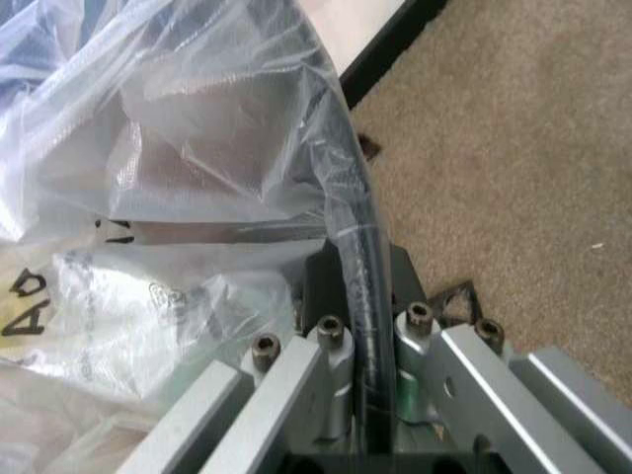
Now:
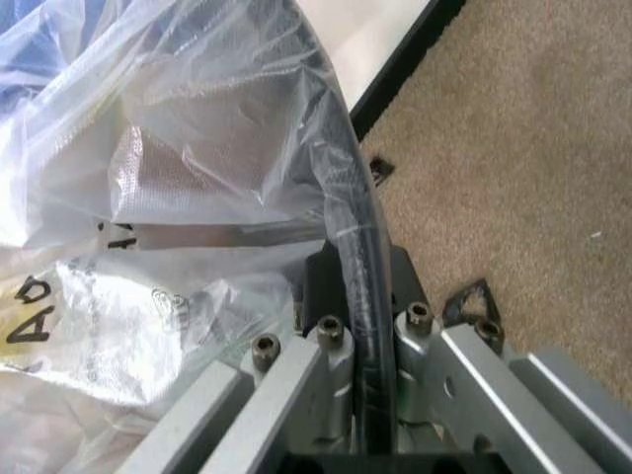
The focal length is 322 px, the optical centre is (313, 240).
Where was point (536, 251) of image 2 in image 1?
[530, 256]
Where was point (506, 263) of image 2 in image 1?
[496, 266]
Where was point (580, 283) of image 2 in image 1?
[575, 297]
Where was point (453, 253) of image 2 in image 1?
[439, 249]
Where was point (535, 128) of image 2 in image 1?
[538, 123]
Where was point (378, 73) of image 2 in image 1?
[372, 40]
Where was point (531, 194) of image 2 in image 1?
[529, 193]
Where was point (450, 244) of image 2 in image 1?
[437, 239]
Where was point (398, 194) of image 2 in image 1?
[383, 177]
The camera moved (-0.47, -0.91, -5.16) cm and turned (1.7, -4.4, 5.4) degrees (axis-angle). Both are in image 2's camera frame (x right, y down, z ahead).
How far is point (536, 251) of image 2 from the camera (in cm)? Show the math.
In image 1: (530, 256)
Lens distortion: small
Corrected for the turn = (530, 256) rotated by (-1.7, 4.4, -5.4) degrees = (569, 244)
Disparity in x = 569 - 536 = 33 px
Pixels from centre = 569 - 313 = 256 px
Depth = (focal length * move right - pixels from centre * move ahead) / disparity = (322 * (-0.47) - 256 * (-5.16)) / 33 = (-151.34 - (-1320.96)) / 33 = 1169.62 / 33 = 35.4 cm
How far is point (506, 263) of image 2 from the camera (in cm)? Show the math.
In image 1: (496, 266)
Lens distortion: small, but non-square pixels can throw off triangulation
Depth: about 38.0 cm
